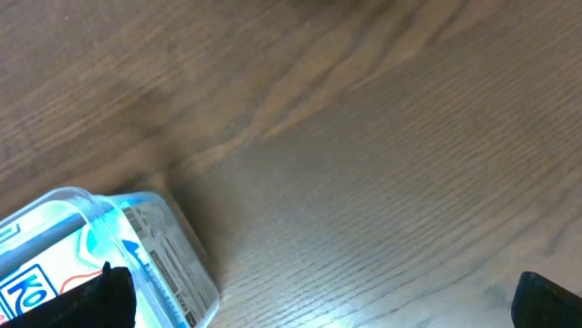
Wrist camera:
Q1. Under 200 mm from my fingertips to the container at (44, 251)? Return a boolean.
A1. false

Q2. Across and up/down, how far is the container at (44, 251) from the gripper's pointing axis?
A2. 207 mm left / 106 mm down

